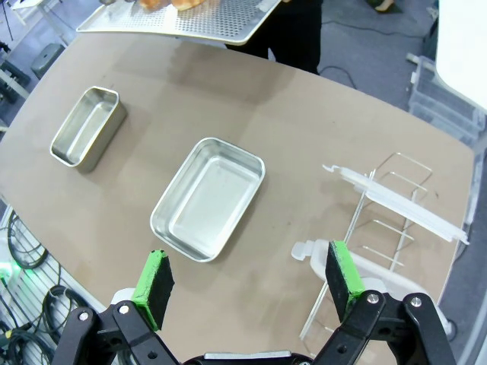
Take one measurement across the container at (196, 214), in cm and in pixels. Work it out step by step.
Physical size ~ 12.7 cm
Opposite edges: (174, 178), (240, 217)
Size in the image = sqrt((240 - 174)**2 + (217 - 178)**2) = 77 px
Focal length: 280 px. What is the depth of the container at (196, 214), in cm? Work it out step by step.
Depth = focal length * physical size / size in the image = 280 * 12.7 / 77 = 46.2 cm
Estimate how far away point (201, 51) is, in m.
0.591
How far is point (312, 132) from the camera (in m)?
0.487
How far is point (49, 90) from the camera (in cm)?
65.5
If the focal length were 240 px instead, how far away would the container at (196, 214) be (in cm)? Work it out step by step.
Depth = focal length * physical size / size in the image = 240 * 12.7 / 77 = 39.6 cm
